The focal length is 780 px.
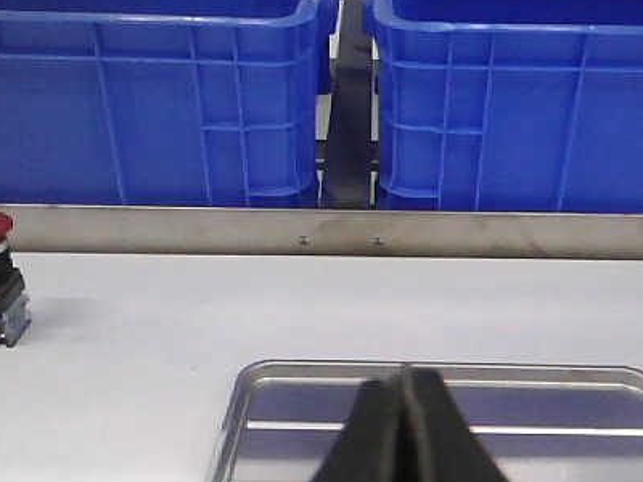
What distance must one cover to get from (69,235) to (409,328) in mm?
276

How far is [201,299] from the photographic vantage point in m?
0.545

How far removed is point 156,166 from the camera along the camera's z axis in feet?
1.944

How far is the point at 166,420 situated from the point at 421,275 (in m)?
0.216

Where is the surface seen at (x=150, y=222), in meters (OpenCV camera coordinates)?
(-0.127, -0.014, 0.607)

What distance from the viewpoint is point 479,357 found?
471 mm

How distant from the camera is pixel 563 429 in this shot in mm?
405

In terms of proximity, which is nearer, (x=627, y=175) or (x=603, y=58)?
(x=603, y=58)

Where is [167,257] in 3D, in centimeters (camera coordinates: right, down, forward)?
(-11.4, 1.2, 60.4)

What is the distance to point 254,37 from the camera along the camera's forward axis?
20.57 inches

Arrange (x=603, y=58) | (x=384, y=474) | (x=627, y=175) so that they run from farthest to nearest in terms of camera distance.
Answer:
(x=627, y=175)
(x=603, y=58)
(x=384, y=474)

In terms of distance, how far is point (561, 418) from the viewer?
16.28 inches

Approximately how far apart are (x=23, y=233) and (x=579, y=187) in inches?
16.41

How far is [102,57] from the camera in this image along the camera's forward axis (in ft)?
1.786

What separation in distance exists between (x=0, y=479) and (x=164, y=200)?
260mm

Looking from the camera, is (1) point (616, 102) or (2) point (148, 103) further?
(2) point (148, 103)

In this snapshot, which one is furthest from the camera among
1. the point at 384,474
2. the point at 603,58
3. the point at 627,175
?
the point at 627,175

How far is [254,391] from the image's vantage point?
0.445m

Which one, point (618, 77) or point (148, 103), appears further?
point (148, 103)

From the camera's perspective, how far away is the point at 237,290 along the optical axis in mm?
556

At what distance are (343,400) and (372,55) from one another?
486 mm

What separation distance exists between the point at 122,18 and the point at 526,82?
0.270m

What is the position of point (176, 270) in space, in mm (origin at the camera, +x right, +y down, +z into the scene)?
(-105, 21, 585)
